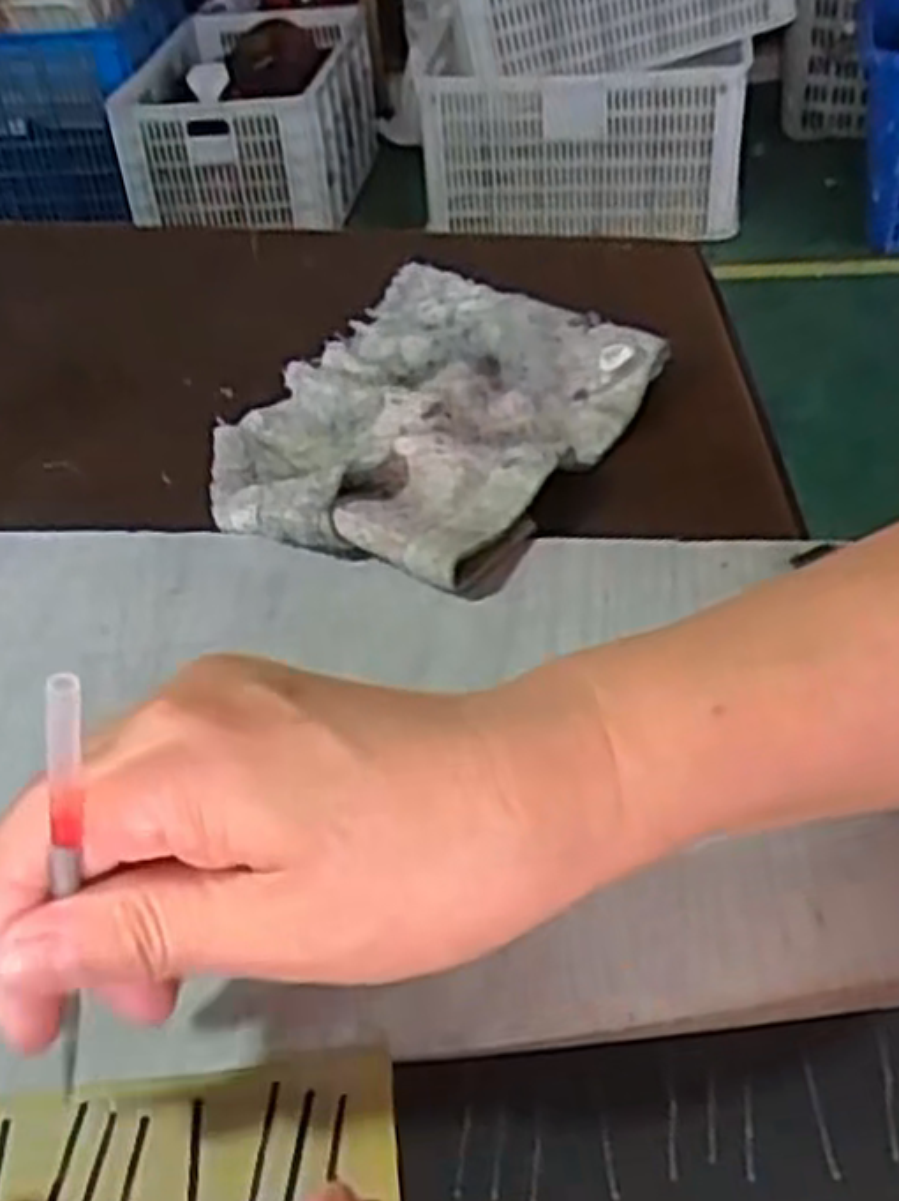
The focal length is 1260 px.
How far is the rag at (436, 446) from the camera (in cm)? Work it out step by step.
Edge pixels: (215, 523), (666, 342)
Real size ≈ 19.7 cm
Apparent size = √((666 - 215)² + (523 - 342)²) = 486 px
Distance = focal length · real size / apparent size = 1260 · 19.7 / 486 = 51.1 cm
